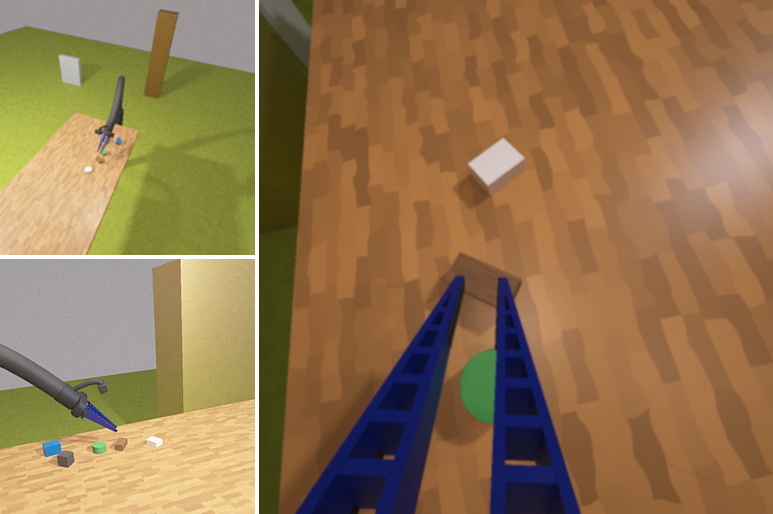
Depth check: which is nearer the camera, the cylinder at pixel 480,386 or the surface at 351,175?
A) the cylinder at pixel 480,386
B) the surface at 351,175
A
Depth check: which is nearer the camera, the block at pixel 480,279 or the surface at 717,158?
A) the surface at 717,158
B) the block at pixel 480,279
B
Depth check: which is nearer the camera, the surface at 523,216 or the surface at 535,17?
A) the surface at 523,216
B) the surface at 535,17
A
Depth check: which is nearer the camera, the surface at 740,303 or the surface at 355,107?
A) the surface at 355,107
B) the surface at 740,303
B
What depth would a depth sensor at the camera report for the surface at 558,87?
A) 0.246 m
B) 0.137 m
A
